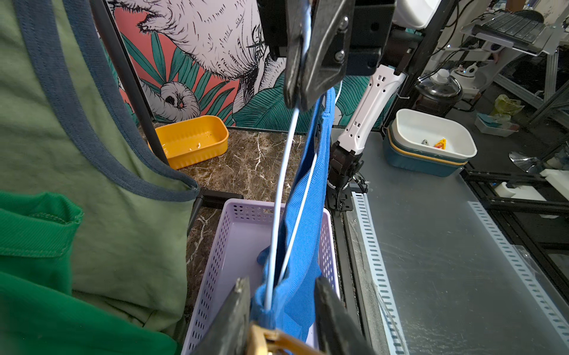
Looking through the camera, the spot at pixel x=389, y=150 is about 707 mm away.
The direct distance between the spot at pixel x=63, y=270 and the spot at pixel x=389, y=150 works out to 802 mm.
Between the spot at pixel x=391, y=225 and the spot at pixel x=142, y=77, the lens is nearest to the spot at pixel x=391, y=225.
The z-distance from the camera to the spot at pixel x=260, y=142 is 774 mm.
